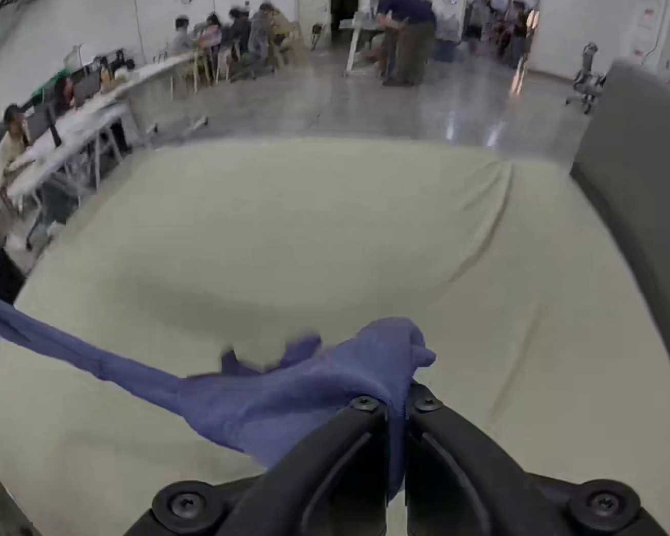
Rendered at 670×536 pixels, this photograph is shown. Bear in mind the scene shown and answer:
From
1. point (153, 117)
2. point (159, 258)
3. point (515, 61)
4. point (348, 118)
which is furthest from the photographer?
point (515, 61)

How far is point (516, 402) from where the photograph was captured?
0.376 m

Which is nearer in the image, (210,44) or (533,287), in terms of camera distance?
(533,287)

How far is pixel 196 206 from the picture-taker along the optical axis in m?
0.795

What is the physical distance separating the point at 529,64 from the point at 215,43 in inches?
246.68

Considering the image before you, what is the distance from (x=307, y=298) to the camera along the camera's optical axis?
1.828 feet

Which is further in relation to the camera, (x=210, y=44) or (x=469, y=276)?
(x=210, y=44)

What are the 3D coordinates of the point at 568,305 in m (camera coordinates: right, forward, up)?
(0.483, 0.469, -0.085)

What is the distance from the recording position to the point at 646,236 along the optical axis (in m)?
0.444

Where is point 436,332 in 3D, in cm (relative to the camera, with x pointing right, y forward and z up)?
(17.4, 48.1, -11.6)

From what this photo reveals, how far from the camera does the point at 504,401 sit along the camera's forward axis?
14.99 inches

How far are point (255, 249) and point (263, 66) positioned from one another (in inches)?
175.44

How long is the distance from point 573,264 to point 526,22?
704.1 centimetres

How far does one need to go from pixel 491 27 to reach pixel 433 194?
22.372ft

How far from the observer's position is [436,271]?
0.569m

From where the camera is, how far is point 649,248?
0.434 m

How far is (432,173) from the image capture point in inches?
31.92

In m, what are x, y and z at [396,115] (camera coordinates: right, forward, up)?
(0.514, 2.365, 1.393)

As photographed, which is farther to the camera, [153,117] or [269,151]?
[153,117]

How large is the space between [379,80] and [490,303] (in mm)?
3681

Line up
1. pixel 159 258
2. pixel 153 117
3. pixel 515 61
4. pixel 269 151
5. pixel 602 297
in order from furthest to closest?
pixel 515 61
pixel 153 117
pixel 269 151
pixel 159 258
pixel 602 297

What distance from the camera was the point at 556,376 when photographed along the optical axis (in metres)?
0.385

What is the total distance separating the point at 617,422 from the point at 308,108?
3045 millimetres
